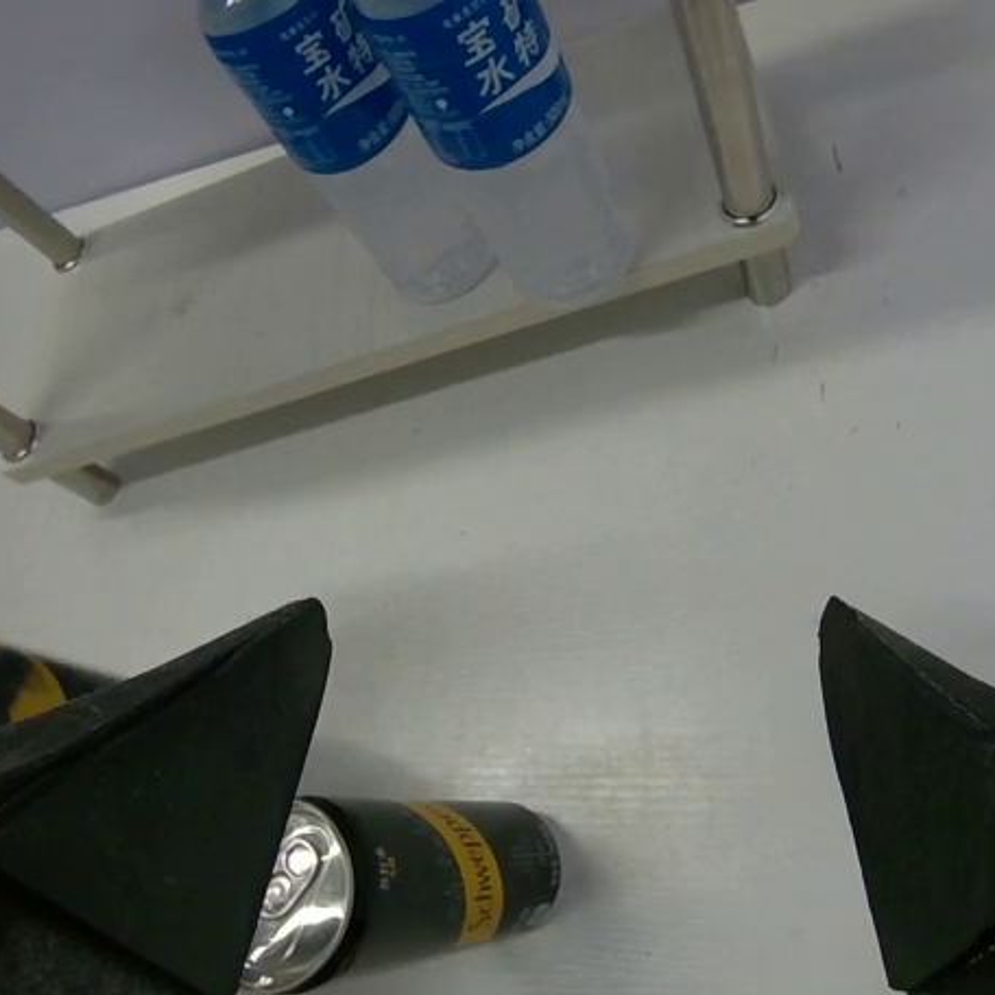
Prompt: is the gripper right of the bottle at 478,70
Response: Yes

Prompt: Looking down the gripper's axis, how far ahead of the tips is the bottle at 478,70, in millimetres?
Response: 244

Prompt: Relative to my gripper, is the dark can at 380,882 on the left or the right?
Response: left

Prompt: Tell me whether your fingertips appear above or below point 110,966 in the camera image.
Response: Above

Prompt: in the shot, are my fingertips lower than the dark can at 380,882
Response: No

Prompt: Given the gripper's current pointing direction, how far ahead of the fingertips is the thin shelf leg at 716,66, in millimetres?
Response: 282

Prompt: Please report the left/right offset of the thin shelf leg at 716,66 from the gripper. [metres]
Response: 0.050 right

